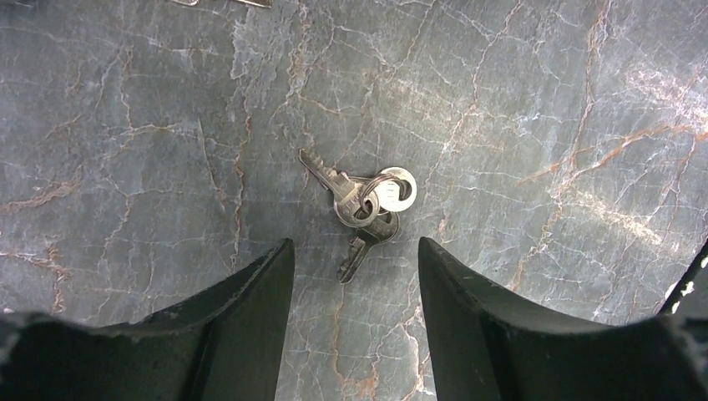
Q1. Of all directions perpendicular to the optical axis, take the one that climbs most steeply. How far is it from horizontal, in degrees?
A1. 16

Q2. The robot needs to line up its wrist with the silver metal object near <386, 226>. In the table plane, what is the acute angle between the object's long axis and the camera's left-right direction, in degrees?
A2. 43

